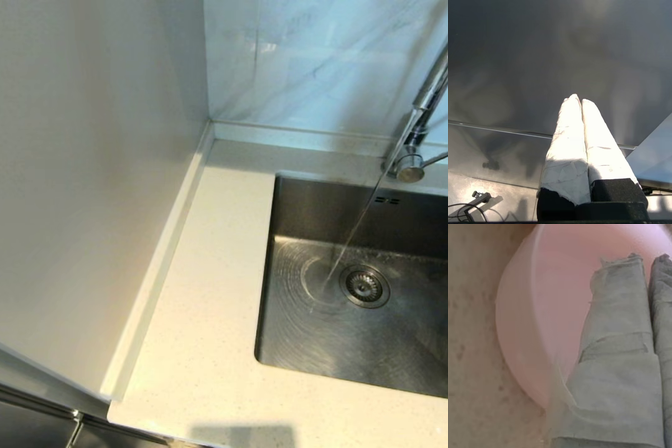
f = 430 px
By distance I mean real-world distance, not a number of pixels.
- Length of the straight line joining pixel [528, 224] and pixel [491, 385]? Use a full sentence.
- The real-world distance between pixel [528, 224] and pixel [491, 385] is approximately 94 mm.
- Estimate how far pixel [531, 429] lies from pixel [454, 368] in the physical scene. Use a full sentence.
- Taking depth into account, pixel [454, 368] and pixel [531, 429] are 50 mm apart.
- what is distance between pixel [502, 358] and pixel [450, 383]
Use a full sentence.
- Pixel [450, 383] lies at a distance from pixel [502, 358] of about 30 mm.
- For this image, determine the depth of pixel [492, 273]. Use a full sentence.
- The distance from the camera to pixel [492, 273] is 224 mm.
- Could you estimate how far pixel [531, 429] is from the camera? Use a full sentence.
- The depth of pixel [531, 429] is 222 mm.
